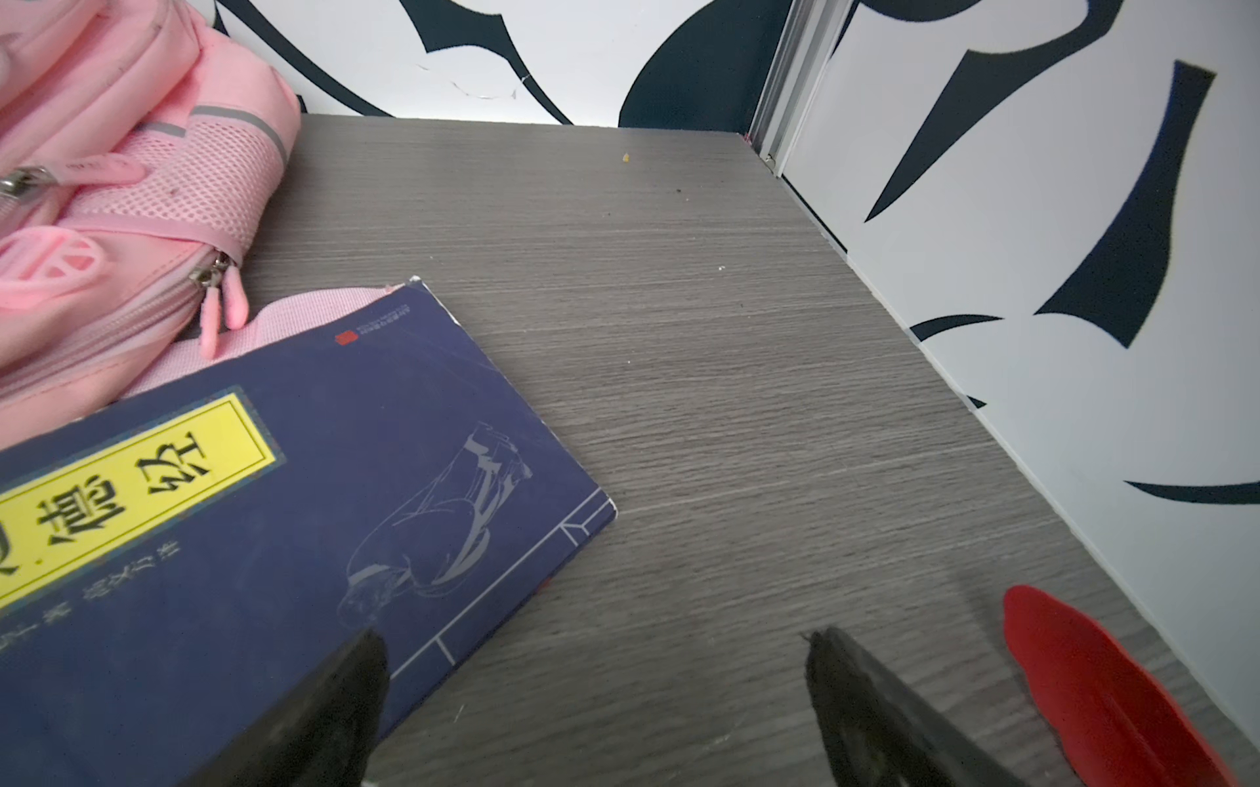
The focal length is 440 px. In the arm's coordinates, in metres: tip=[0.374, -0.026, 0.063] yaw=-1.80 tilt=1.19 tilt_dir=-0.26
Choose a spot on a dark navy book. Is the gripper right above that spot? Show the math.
Dark navy book: pixel (335, 487)
Going straight down, the gripper lands at: (614, 697)
Error right in the image ≈ -0.091 m
Error up in the image ≈ 0.047 m
Image right, in the arm's axes = (cos(yaw), sin(yaw)) = (cos(-1.80), sin(-1.80)) = (-0.227, -0.974)
Image up, in the arm's axes = (-sin(yaw), cos(yaw)) = (0.974, -0.227)
Move = error right × image right + error up × image up = -0.091 × (-0.227, -0.974) + 0.047 × (0.974, -0.227) = (0.066, 0.078) m
New position = tip + move = (0.374, -0.026) + (0.066, 0.078) = (0.440, 0.052) m
Length of the move = √(0.066² + 0.078²) = 0.102 m
Lined up (within 0.02 m)? 0.102 ≥ 0.02, so no
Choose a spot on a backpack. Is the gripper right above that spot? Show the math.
Backpack: pixel (151, 121)
Going straight down, the gripper lands at: (614, 697)
Error right in the image ≈ -0.246 m
Error up in the image ≈ 0.222 m
Image right, in the arm's axes = (cos(yaw), sin(yaw)) = (cos(-1.80), sin(-1.80)) = (-0.227, -0.974)
Image up, in the arm's axes = (-sin(yaw), cos(yaw)) = (0.974, -0.227)
Move = error right × image right + error up × image up = -0.246 × (-0.227, -0.974) + 0.222 × (0.974, -0.227) = (0.272, 0.189) m
New position = tip + move = (0.374, -0.026) + (0.272, 0.189) = (0.646, 0.163) m
Length of the move = √(0.272² + 0.189²) = 0.331 m
Lined up (within 0.02 m)? 0.331 ≥ 0.02, so no
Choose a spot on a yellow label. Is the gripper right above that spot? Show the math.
Yellow label: pixel (94, 504)
Going straight down, the gripper lands at: (614, 697)
Error right in the image ≈ -0.151 m
Error up in the image ≈ 0.035 m
Image right, in the arm's axes = (cos(yaw), sin(yaw)) = (cos(-1.80), sin(-1.80)) = (-0.227, -0.974)
Image up, in the arm's axes = (-sin(yaw), cos(yaw)) = (0.974, -0.227)
Move = error right × image right + error up × image up = -0.151 × (-0.227, -0.974) + 0.035 × (0.974, -0.227) = (0.068, 0.139) m
New position = tip + move = (0.374, -0.026) + (0.068, 0.139) = (0.442, 0.113) m
Length of the move = √(0.068² + 0.139²) = 0.155 m
Lined up (within 0.02 m)? 0.155 ≥ 0.02, so no
